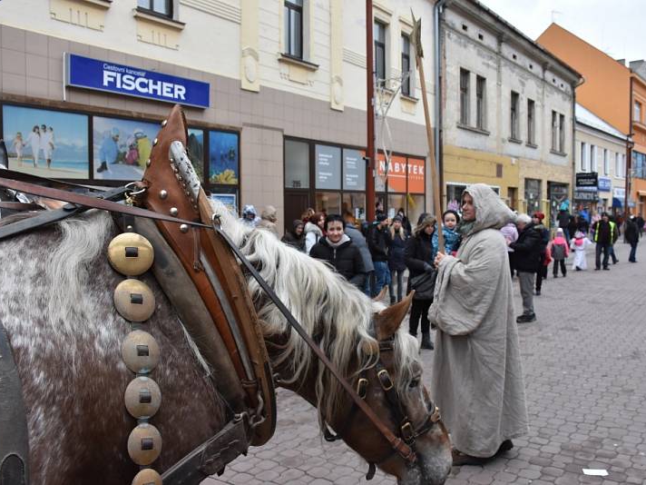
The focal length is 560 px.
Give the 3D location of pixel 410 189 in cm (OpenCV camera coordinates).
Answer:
(255, -155, 1619)

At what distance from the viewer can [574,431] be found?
4258mm

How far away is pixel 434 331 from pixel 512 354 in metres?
4.31

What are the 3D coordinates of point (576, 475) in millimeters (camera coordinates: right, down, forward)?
(1624, 1490, 3530)

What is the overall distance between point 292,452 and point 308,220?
6624 millimetres

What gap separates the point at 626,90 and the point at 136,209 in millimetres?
44111

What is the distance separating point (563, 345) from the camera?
7094 mm

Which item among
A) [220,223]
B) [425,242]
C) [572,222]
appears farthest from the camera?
[572,222]

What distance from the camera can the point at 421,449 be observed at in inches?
79.1

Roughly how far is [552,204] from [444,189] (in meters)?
11.6

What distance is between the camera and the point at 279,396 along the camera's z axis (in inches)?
208

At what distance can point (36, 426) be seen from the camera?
4.25 feet

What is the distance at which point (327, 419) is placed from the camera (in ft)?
6.27

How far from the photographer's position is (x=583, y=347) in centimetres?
698

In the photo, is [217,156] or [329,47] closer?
[217,156]

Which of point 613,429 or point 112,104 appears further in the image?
point 112,104

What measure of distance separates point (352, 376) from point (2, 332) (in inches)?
41.0

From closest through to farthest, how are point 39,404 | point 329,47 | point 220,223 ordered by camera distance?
point 39,404, point 220,223, point 329,47

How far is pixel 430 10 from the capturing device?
647 inches

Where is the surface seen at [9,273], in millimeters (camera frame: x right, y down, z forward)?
(-785, 78, 1416)

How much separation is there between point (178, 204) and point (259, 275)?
1.04 ft

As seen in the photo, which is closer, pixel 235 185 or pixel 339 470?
pixel 339 470

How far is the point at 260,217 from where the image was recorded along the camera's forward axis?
404 inches
